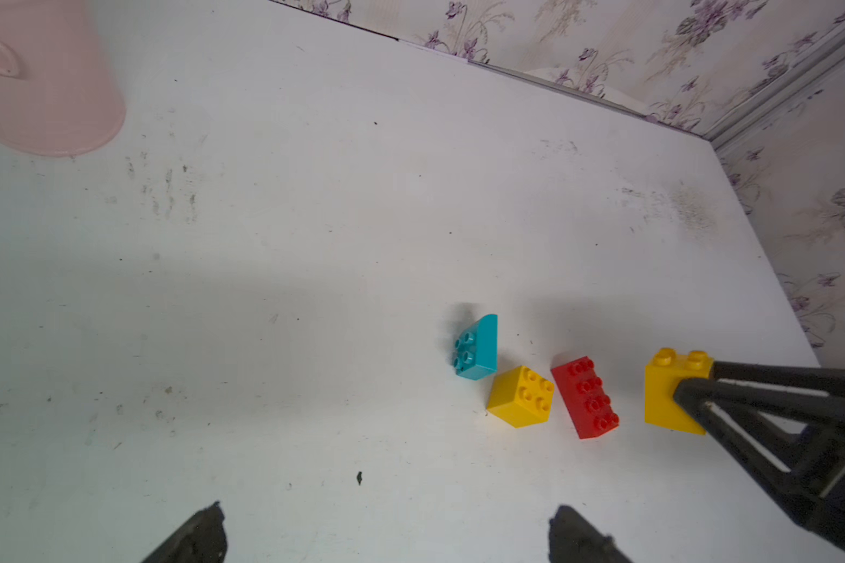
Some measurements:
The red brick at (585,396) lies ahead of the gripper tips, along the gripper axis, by 8.0 inches.
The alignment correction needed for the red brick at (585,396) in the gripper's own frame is 7.1 inches right and 4.7 inches down.
